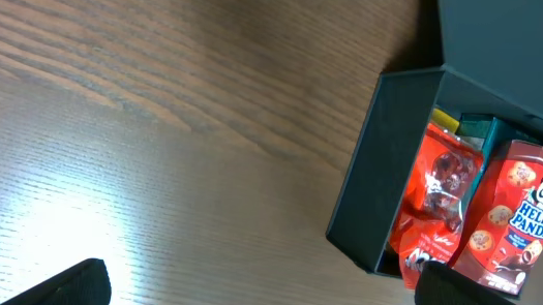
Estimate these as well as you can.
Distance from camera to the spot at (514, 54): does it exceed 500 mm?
no
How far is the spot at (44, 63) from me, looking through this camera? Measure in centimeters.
around 25.5 cm
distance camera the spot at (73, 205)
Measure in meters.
around 0.276 m
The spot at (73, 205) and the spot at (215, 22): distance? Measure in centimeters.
around 19.8 cm
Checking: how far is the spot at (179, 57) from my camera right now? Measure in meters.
around 0.286 m
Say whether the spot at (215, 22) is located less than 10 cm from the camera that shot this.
no
